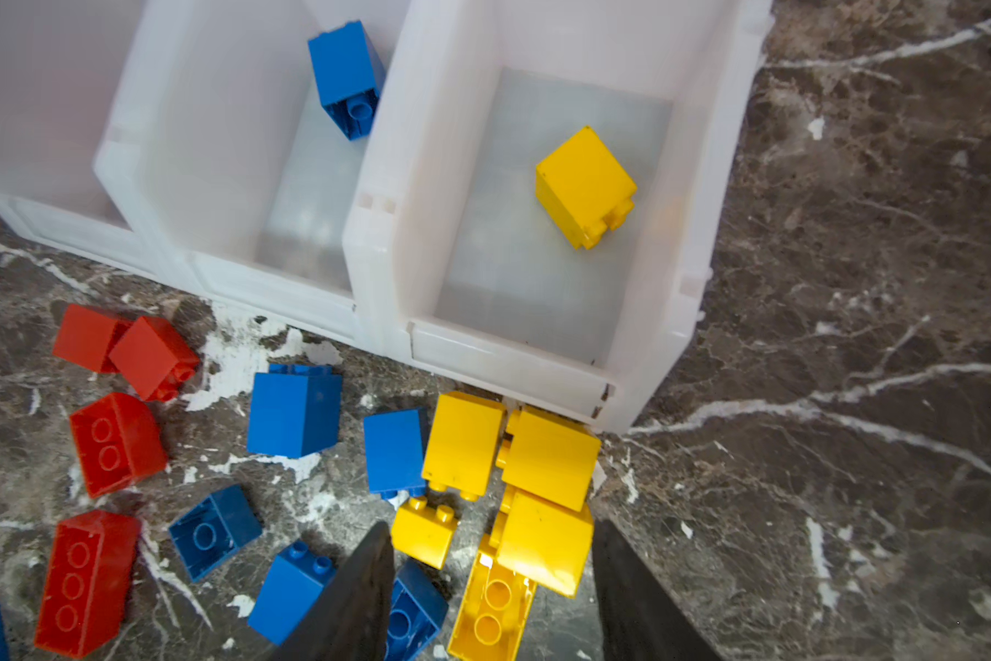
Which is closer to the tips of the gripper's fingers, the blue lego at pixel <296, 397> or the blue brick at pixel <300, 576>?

The blue lego.

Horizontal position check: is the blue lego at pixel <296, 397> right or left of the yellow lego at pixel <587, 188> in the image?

Left.

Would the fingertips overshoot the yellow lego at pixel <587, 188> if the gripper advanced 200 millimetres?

Yes.

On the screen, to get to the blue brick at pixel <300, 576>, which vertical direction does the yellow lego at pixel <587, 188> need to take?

Down.

